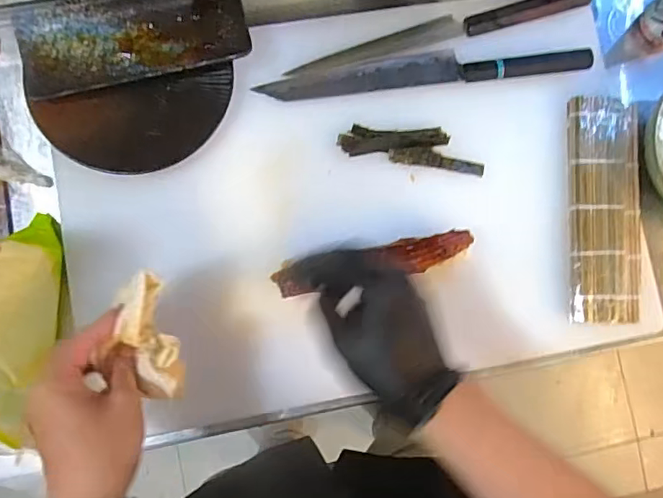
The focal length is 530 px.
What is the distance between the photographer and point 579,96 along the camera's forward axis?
0.55 meters

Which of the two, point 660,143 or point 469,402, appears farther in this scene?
point 660,143

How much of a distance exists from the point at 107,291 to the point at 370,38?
379mm

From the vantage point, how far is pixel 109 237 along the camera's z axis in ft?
1.74

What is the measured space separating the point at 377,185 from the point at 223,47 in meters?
0.21

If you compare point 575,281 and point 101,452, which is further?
point 575,281

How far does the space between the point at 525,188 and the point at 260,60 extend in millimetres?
311

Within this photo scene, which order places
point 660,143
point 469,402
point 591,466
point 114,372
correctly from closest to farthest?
1. point 469,402
2. point 114,372
3. point 660,143
4. point 591,466

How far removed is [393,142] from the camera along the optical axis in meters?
0.55

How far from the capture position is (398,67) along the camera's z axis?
561 millimetres

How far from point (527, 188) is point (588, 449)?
116.1 centimetres

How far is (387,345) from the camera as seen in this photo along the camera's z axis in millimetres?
367

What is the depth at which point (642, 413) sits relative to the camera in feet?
4.60

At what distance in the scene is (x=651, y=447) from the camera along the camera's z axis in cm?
139.6

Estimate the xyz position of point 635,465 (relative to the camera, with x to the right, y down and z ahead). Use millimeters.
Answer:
(821, 582, 1395)

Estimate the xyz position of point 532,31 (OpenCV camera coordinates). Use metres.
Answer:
(0.217, -0.235, 0.559)

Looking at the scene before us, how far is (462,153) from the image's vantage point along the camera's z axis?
559mm

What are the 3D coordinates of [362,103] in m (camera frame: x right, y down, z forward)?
(0.033, -0.155, 0.563)

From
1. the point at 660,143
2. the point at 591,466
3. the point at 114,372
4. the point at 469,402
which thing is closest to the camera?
the point at 469,402

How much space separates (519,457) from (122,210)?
0.42m

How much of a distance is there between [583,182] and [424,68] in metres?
0.21

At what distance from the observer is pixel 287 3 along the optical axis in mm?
630
